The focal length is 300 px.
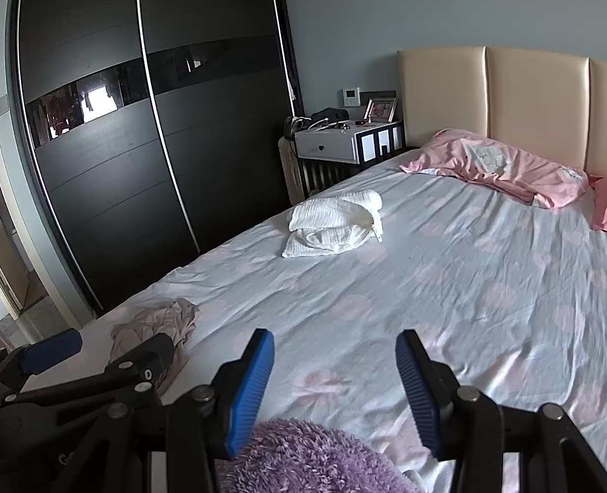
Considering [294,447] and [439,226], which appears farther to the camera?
[439,226]

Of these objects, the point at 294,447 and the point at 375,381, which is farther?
the point at 375,381

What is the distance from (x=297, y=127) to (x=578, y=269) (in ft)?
5.217

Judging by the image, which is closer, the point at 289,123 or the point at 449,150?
the point at 449,150

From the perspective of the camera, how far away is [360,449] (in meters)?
0.147

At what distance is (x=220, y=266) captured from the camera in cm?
76.1

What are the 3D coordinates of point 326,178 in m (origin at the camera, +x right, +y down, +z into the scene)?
(0.141, -0.426, 1.847)

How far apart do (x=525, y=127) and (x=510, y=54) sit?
0.332 meters

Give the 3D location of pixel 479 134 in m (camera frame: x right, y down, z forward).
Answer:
(0.787, -0.524, 1.134)

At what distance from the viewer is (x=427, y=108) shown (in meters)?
1.275

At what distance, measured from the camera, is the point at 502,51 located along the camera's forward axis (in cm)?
85.6

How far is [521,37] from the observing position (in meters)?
0.793

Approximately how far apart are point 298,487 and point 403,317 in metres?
0.421

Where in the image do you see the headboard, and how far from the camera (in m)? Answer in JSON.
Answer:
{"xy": [535, 105], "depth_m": 0.861}

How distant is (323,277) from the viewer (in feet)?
2.084

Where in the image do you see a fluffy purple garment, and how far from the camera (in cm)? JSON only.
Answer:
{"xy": [318, 488], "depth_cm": 10.5}

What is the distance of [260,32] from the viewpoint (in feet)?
5.269

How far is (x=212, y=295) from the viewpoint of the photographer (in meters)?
0.655

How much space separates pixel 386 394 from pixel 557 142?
1226 mm
